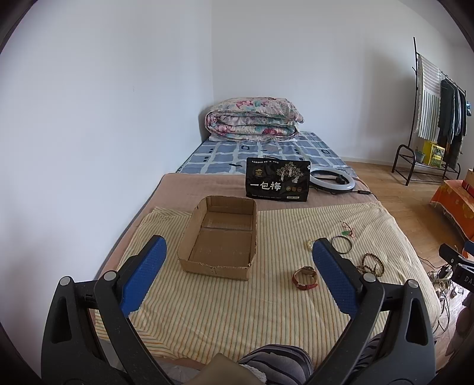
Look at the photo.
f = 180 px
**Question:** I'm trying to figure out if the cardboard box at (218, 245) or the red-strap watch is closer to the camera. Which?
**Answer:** the red-strap watch

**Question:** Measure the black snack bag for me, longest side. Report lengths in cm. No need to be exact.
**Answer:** 23 centimetres

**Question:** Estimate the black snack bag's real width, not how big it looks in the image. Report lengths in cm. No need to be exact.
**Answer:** 15 centimetres

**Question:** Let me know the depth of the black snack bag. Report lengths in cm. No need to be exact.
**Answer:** 65 centimetres

